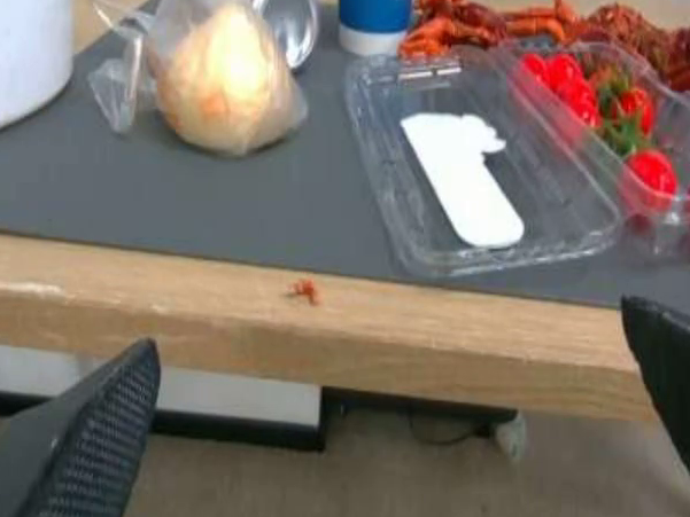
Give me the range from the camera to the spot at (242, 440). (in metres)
1.156 metres
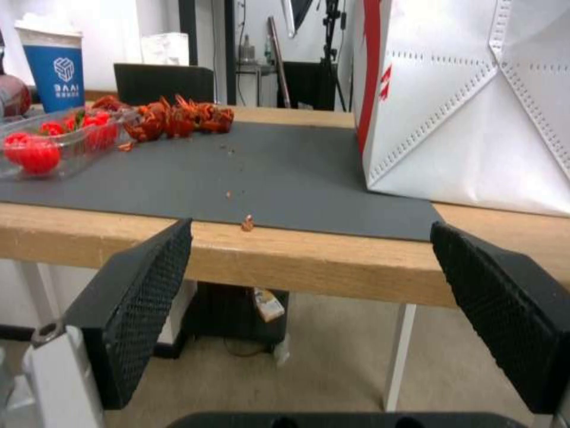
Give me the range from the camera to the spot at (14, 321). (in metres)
1.155 metres
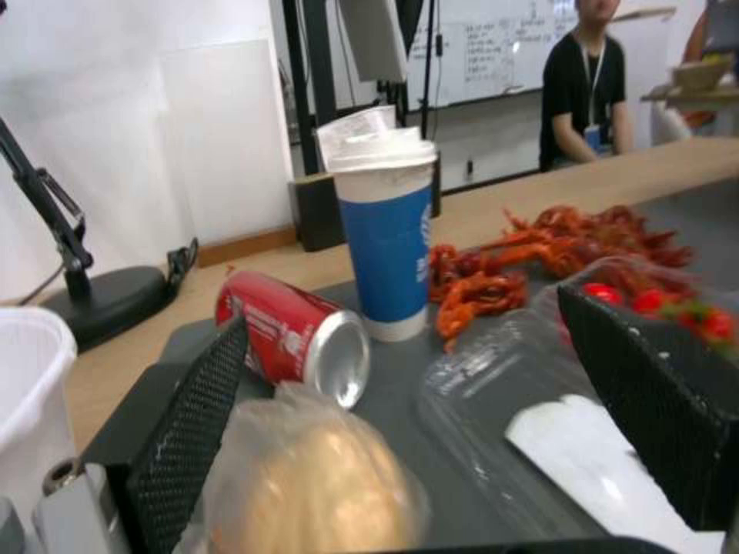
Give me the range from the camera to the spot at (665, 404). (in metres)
0.077 metres
